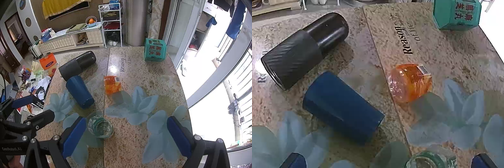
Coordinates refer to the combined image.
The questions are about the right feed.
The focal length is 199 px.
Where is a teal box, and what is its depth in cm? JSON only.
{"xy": [457, 12], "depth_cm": 41.1}
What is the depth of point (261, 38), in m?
0.392
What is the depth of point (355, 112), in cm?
28.1
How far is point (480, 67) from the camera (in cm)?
44.2
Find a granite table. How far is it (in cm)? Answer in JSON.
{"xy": [460, 64], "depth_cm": 43.4}
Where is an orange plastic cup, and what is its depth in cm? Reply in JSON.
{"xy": [409, 82], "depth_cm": 31.4}
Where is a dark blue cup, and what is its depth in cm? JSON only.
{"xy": [342, 108], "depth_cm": 27.8}
